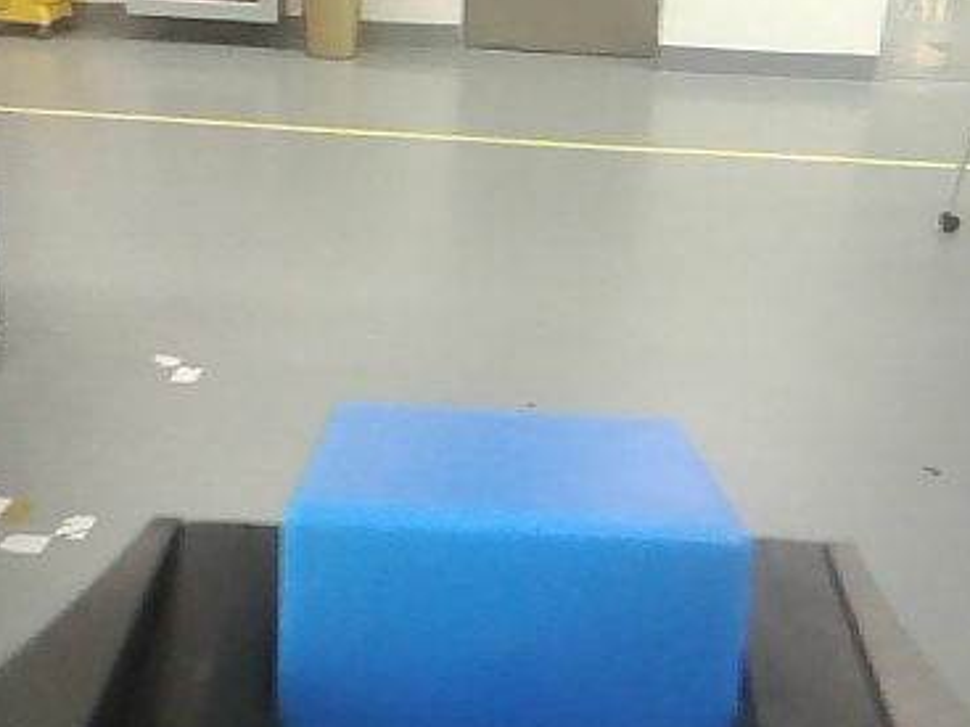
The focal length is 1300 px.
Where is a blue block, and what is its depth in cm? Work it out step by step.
Pixel: (514, 585)
Opposite edges: (280, 670), (739, 691)
Size in pixels = √((739 − 280)² + (691 − 670)²) = 459 px
Real size ≈ 3.3 cm
Distance = focal length × real size / size in pixels = 1300 × 3.3 / 459 = 9.3 cm
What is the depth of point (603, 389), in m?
2.485
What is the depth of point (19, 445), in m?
2.187
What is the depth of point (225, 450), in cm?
219.7
